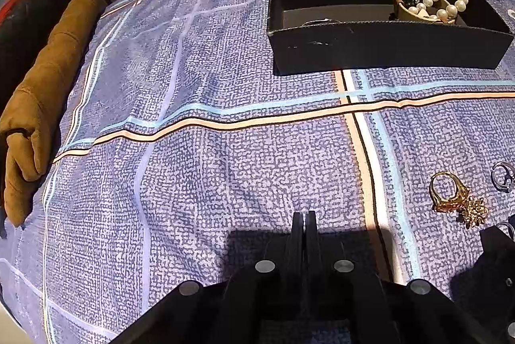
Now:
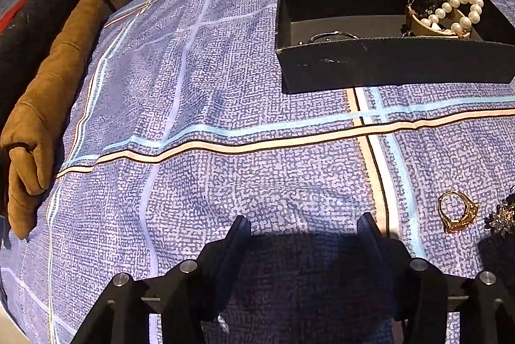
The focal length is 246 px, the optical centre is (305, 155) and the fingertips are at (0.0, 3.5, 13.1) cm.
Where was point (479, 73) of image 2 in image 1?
[463, 57]
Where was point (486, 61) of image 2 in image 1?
[470, 46]
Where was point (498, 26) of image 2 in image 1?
[484, 16]
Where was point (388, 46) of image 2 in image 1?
[374, 30]
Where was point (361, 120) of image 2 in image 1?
[348, 99]
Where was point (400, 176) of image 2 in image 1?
[385, 150]
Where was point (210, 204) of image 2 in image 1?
[203, 177]
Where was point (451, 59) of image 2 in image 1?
[435, 43]
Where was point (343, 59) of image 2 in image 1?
[331, 41]
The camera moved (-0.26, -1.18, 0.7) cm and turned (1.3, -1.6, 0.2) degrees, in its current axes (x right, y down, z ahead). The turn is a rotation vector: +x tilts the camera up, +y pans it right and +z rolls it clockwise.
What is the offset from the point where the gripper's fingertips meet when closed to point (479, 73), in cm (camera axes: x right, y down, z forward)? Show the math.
Same point in image 1: (463, 57)
Lens distortion: too large to triangulate
Depth by eye ≈ 14.7 cm
Right of the camera ≈ 13.4 cm
Down from the camera ≈ -6.3 cm
From the fingertips = (right, down, depth) - fingertips = (13.4, -6.3, 14.7) - (0.0, 3.5, 13.1) = (13.4, -9.8, 1.6) cm
Is that point where the fingertips would close? no
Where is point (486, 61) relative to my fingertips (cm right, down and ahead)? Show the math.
Same point in image 1: (470, 46)
Lens distortion: too large to triangulate
Depth by eye ≈ 13.5 cm
Right of the camera ≈ 13.4 cm
Down from the camera ≈ -6.9 cm
From the fingertips = (right, down, depth) - fingertips = (13.4, -6.9, 13.5) - (0.0, 3.5, 13.1) = (13.4, -10.4, 0.4) cm
Is that point where the fingertips would close? no
